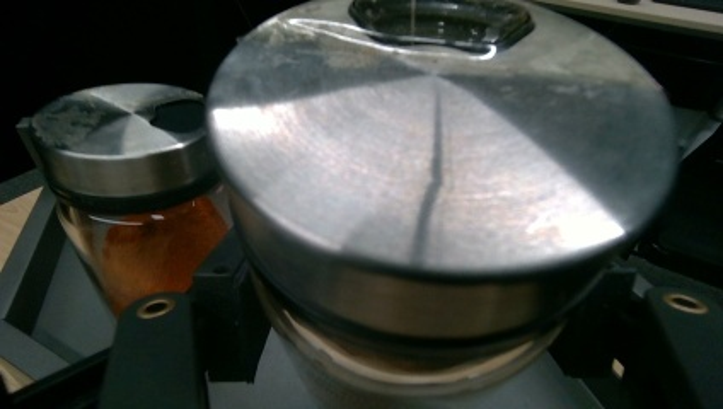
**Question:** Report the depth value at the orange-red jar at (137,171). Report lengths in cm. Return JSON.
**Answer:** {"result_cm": 13.2}

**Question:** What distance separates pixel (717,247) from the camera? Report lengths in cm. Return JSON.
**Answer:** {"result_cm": 77.0}

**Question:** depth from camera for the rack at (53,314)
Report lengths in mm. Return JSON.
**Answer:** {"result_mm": 263}

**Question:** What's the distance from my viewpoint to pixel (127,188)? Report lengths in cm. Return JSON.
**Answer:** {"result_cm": 13.4}

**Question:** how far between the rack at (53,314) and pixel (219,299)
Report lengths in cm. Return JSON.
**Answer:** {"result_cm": 27.9}

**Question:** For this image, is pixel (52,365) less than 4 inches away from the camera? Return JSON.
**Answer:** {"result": false}

